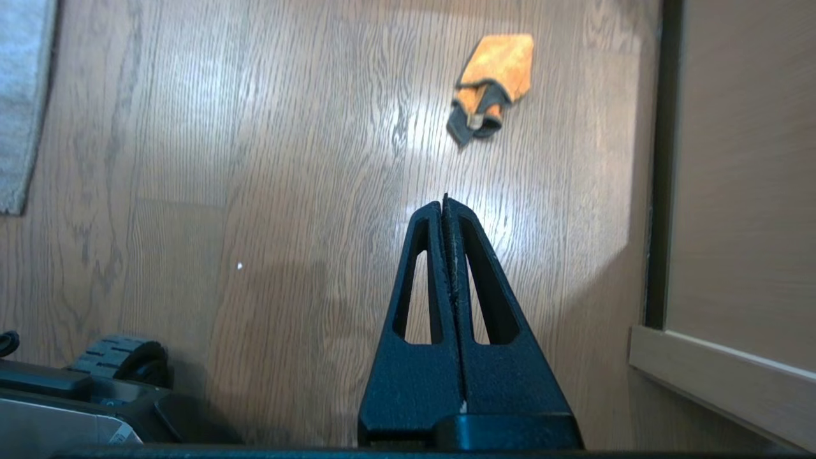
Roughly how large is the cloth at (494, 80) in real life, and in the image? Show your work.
Actual size ≈ 19.8 cm
Edge pixels: (459, 145), (520, 34)
Size in pixels = √((520 − 459)² + (145 − 34)²) = 127 px
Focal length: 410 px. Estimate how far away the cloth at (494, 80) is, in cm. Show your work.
Distance = focal length × actual size / size in pixels = 410 × 19.8 / 127 = 63.9 cm
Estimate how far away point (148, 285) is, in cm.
58.9
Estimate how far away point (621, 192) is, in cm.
63.8
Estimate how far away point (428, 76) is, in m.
0.633
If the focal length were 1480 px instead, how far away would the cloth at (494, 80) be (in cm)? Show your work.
Distance = focal length × actual size / size in pixels = 1480 × 19.8 / 127 = 230.7 cm
